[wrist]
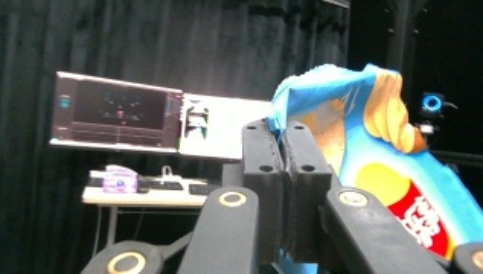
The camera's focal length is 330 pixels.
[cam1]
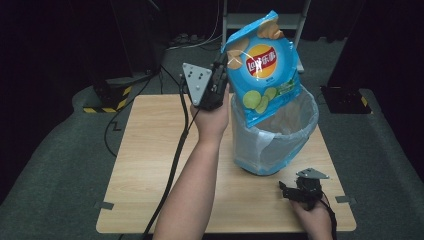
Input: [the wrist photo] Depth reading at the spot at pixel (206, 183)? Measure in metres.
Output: approx. 1.79 m
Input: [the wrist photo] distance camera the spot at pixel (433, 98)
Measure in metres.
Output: approx. 1.25 m
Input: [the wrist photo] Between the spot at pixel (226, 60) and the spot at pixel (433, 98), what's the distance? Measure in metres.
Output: approx. 1.21 m
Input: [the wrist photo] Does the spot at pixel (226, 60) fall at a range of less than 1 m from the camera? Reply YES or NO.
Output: NO
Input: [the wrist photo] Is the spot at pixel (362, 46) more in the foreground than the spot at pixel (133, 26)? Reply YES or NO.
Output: YES
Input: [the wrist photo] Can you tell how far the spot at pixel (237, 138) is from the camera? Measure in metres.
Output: approx. 1.83 m
